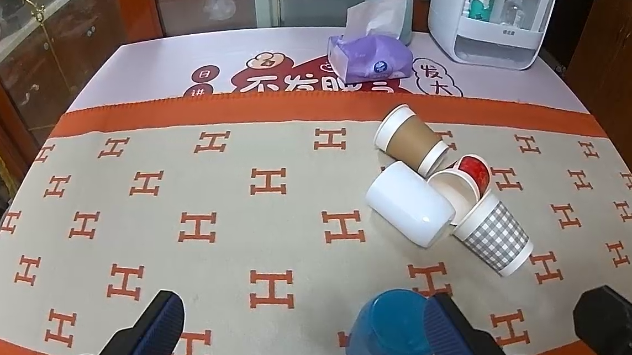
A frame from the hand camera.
1. A scan reads the image's pixels row by row starting from the top. Which does it reach first, the purple tissue pack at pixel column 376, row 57 or the blue plastic cup at pixel column 389, row 343?
the purple tissue pack
2. If the camera focused exactly on the white cup at pixel column 401, row 196, would the purple tissue pack be blurred because it lies behind the focus or in front of the focus?
behind the focus
3. Moving straight from the camera at a steady speed, which of the purple tissue pack or the blue plastic cup at pixel column 389, row 343 would be reached later?
the purple tissue pack
4. In a camera coordinate system whose z axis points into the scene, would the blue plastic cup at pixel column 389, row 343 sit at a lower z than the white cup at pixel column 401, row 196?
yes
5. Using top-left origin pixel coordinates, which of the white cup at pixel column 401, row 196 or the purple tissue pack has the minimum vertical coordinate?
the purple tissue pack
